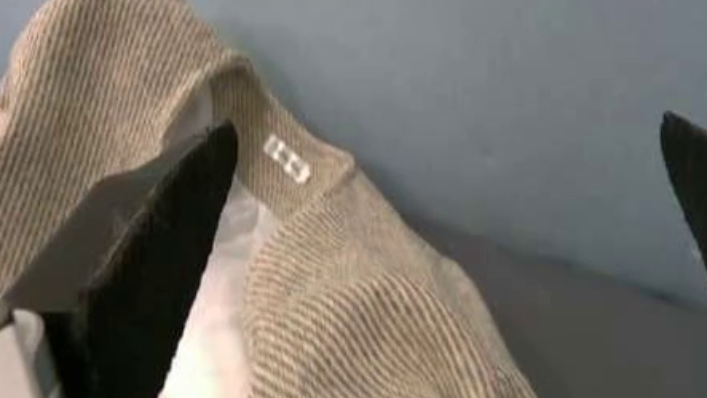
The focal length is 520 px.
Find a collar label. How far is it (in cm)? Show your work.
Pixel: (288, 162)
Opposite edges: (267, 141), (309, 180)
Span in the image = sqrt((309 - 267)^2 + (180 - 141)^2) = 57 px
Physical span ≈ 5.4 cm
Distance from the camera = focal length * physical span / span in the image = 520 * 5.4 / 57 = 49.3 cm
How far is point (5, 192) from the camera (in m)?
0.39
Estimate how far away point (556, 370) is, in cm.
38.7
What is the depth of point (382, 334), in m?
0.27
